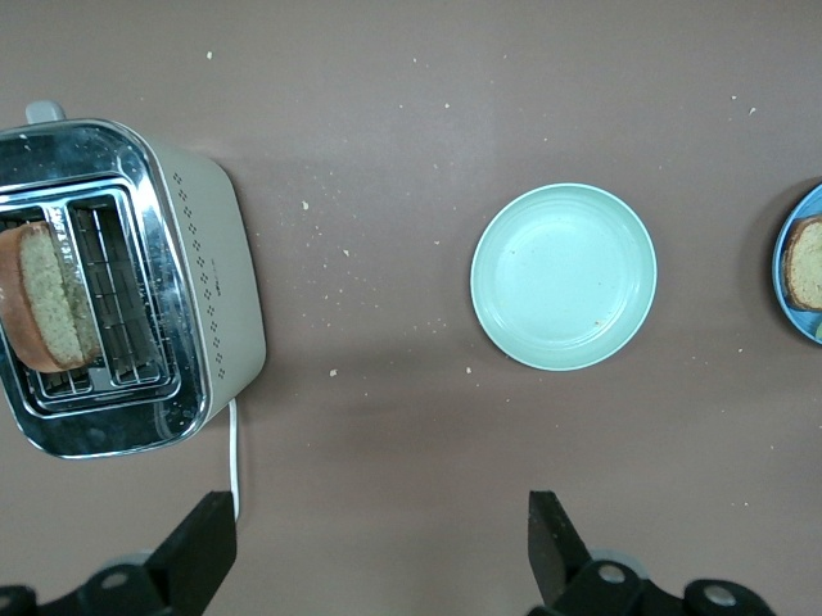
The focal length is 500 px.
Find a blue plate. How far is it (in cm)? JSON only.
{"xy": [563, 270], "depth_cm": 54.1}
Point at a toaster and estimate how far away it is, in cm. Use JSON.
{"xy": [141, 212], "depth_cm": 35.2}
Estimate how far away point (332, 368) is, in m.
0.56
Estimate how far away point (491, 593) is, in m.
0.61
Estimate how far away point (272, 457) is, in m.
0.57
